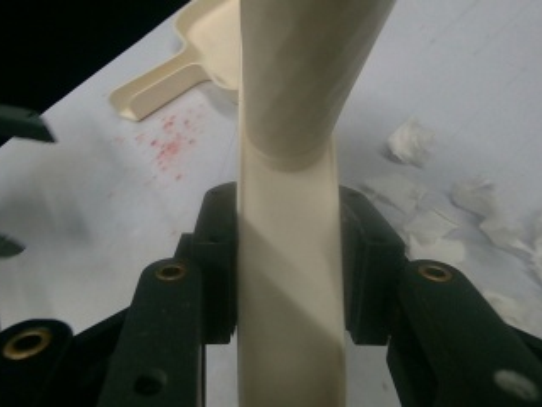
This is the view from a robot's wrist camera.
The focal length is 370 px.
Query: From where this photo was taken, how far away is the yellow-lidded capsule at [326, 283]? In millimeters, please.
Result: I don't see the yellow-lidded capsule anywhere in the frame.
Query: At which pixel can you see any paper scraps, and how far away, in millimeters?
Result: [473, 197], 184 mm
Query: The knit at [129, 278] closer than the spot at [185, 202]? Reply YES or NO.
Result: The camera can't see the knit from here.
